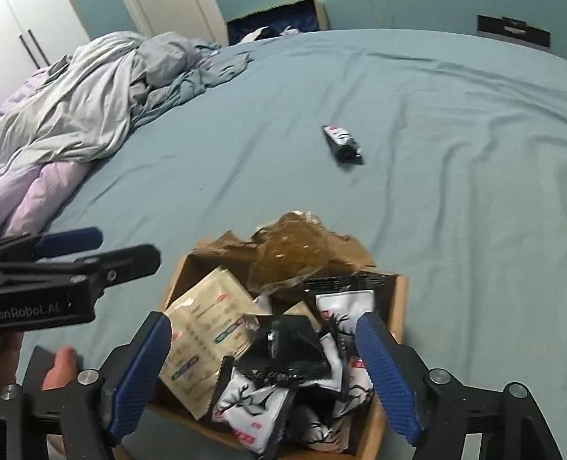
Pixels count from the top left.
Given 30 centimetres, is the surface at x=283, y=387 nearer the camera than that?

Yes

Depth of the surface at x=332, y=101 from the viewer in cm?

Around 48.9 centimetres.

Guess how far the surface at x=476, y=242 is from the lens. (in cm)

It's roughly 25.3 centimetres from the lens.

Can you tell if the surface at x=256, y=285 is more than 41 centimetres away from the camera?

No

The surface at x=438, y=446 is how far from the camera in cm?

The surface at x=438, y=446 sits about 4.9 centimetres away.

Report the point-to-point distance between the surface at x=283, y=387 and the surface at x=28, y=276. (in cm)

About 13.8 centimetres apart.

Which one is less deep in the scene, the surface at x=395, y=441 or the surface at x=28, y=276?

The surface at x=28, y=276 is nearer.

